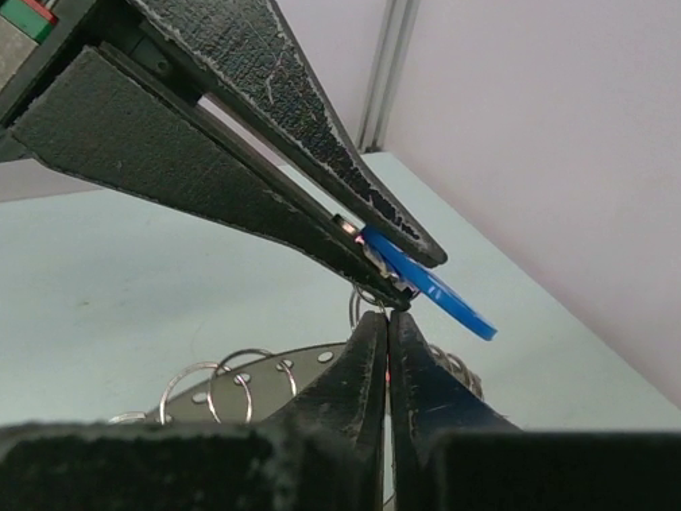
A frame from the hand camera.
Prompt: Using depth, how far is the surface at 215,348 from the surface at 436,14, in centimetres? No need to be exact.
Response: That's roughly 52 centimetres.

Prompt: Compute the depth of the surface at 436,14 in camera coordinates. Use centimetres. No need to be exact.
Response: I'd say 76 centimetres.

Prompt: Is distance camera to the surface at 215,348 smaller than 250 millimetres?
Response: no

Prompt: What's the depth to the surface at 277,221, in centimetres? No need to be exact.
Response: It's roughly 12 centimetres from the lens.

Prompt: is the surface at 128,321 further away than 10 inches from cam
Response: yes

